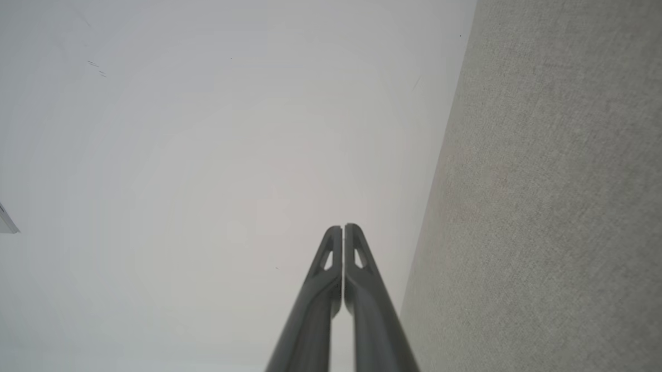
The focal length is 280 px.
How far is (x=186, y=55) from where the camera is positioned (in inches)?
19.24

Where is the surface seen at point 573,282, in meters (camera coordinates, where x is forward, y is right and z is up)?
(0.144, 0.138, -0.054)

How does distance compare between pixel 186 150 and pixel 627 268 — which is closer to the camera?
pixel 627 268

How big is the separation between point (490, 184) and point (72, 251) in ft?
2.692

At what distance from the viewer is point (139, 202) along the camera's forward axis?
580 mm

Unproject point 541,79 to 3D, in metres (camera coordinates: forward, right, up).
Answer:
(0.179, 0.138, 0.070)

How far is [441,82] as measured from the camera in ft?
1.830

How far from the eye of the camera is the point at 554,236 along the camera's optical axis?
6.25 inches

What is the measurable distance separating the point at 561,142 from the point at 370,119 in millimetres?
430

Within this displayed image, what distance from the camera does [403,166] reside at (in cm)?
61.7

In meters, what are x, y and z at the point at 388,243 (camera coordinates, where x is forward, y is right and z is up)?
(0.671, 0.143, -0.141)

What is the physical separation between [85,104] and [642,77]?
71.5 centimetres

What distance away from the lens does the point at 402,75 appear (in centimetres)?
55.1

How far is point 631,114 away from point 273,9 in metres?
0.524

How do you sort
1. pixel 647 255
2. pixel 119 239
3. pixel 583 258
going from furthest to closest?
1. pixel 119 239
2. pixel 583 258
3. pixel 647 255

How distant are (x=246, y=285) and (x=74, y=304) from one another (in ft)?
1.404

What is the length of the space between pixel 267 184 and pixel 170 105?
0.732 ft

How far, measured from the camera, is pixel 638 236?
0.375ft

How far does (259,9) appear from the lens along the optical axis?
1.619ft

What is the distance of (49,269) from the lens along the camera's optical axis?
2.011 feet

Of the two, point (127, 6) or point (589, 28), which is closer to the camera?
point (589, 28)

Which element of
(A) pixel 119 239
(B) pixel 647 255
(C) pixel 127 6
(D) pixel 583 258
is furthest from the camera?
(A) pixel 119 239
